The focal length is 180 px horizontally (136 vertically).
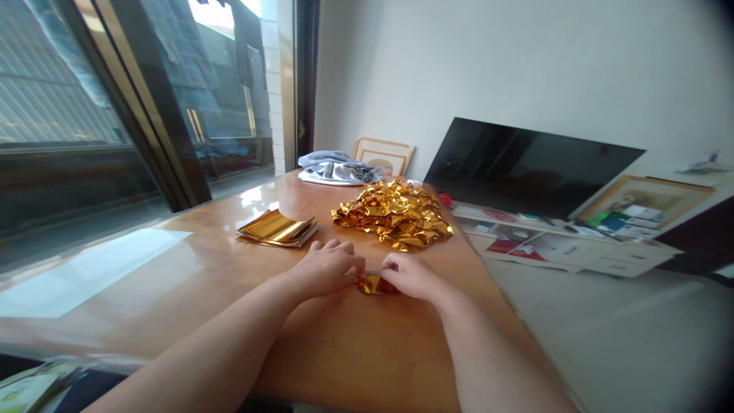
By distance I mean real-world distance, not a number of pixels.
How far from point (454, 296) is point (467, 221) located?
1571 millimetres

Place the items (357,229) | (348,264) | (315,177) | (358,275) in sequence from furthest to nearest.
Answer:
(315,177)
(357,229)
(358,275)
(348,264)

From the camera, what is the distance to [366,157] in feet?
5.115

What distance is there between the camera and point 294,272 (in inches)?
9.96

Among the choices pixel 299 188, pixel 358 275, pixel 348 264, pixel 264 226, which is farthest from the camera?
pixel 299 188

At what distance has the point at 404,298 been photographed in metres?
0.329

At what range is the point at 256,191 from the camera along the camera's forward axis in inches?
147.33

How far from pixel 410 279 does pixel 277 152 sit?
1591mm

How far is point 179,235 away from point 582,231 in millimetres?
2482

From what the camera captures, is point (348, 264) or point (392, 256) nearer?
point (348, 264)

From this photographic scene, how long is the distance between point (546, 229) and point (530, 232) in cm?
36.7

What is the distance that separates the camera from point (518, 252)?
1708mm

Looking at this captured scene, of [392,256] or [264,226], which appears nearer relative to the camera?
[392,256]

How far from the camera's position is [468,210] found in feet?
4.791

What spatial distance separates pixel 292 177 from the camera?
1.535m

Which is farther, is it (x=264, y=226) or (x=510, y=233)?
(x=510, y=233)

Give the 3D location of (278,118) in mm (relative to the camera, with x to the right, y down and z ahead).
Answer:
(-624, -853, 1263)

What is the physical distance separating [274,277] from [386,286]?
0.671 ft

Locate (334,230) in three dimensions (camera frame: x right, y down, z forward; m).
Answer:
(-0.107, 0.077, 0.567)

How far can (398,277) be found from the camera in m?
0.298

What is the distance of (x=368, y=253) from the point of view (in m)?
0.467

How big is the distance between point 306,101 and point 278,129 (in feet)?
1.085

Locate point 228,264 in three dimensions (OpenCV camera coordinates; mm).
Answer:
(-266, 133, 346)
